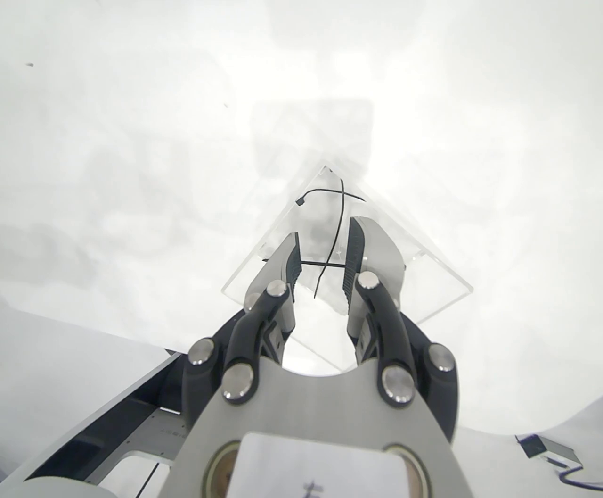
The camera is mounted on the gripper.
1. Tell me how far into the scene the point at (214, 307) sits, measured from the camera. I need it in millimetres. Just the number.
190
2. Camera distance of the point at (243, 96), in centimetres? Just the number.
11.4
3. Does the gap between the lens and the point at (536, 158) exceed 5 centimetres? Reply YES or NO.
YES
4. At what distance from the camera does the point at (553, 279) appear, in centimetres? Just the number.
13.6
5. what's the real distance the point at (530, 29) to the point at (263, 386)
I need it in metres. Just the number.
0.170
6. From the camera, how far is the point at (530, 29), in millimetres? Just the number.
89
